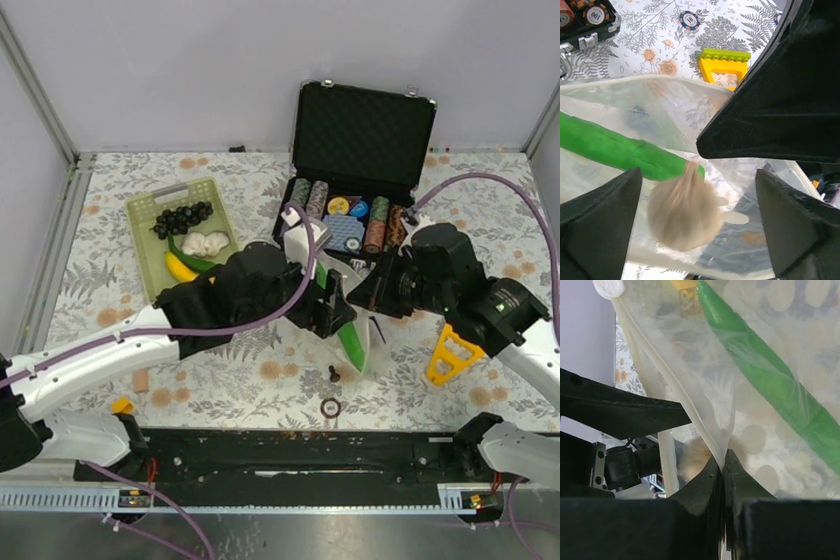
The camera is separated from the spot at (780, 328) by thirty centimetres.
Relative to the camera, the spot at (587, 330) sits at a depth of seventy-three centimetres.
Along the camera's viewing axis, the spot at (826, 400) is twenty-nine centimetres out.
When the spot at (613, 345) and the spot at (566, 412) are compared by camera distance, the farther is the spot at (613, 345).
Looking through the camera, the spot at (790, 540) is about three centimetres away.
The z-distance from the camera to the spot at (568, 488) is sixteen centimetres.
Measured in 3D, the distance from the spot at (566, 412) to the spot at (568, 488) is five centimetres.
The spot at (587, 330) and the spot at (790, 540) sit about eighty-one centimetres from each other.
